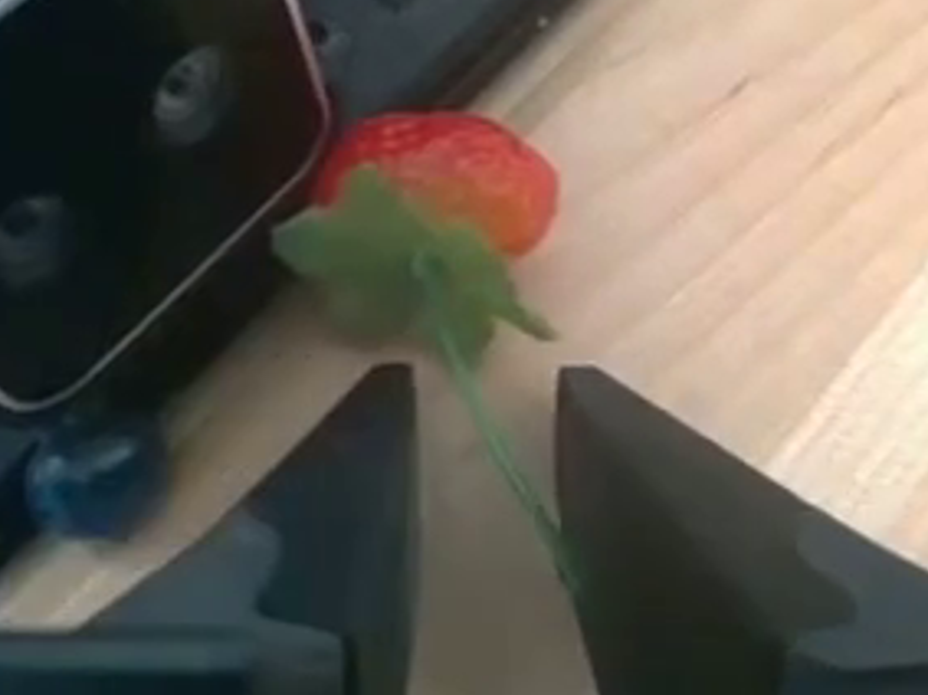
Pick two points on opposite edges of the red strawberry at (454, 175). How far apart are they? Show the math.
Actual size ~ 2.3 cm
Endpoints: (339, 144), (554, 202)
Size in pixels = sqrt((554 - 339)**2 + (202 - 144)**2) = 223 px
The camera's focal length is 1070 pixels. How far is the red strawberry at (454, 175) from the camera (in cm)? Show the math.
Distance = focal length * actual size / size in pixels = 1070 * 2.3 / 223 = 11.0 cm
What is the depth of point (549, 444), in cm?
11.1
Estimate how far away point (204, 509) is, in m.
0.112
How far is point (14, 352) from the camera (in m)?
0.091
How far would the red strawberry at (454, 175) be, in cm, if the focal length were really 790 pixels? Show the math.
Distance = focal length * actual size / size in pixels = 790 * 2.3 / 223 = 8.1 cm
